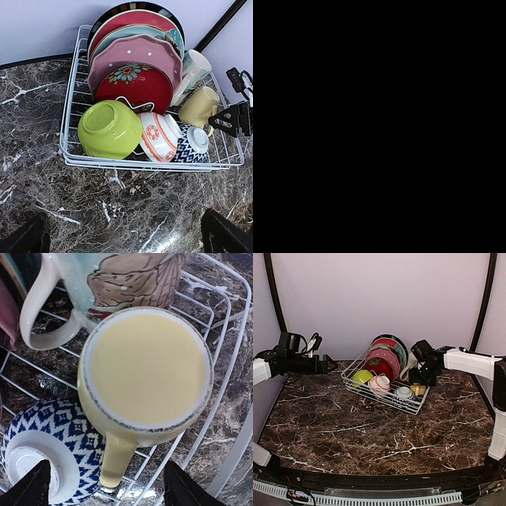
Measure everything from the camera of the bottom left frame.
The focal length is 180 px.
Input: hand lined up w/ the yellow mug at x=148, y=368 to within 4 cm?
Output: No
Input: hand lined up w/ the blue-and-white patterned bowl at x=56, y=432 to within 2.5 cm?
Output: No
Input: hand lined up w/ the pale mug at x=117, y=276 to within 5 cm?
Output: No
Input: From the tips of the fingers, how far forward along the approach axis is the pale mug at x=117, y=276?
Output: 0.8 in
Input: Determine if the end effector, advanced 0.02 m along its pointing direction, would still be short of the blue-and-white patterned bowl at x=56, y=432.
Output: Yes
